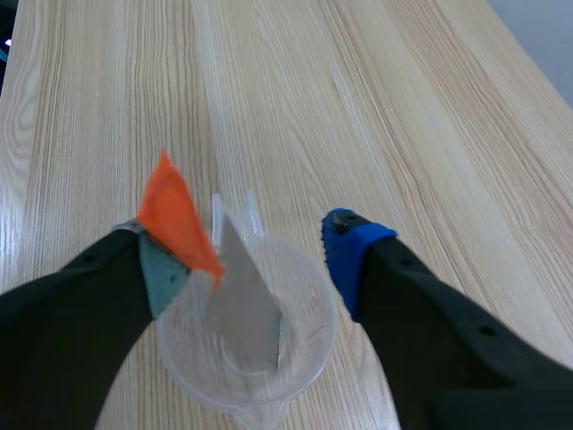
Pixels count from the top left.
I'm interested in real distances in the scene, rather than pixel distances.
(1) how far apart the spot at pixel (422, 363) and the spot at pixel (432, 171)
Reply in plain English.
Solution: Just about 304 millimetres.
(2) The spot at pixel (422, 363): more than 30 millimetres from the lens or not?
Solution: yep
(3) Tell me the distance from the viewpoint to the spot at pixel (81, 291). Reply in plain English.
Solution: About 64 millimetres from the camera.
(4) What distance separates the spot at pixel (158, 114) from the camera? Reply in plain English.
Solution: Somewhere near 351 millimetres.
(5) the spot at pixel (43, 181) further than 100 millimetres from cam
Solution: yep
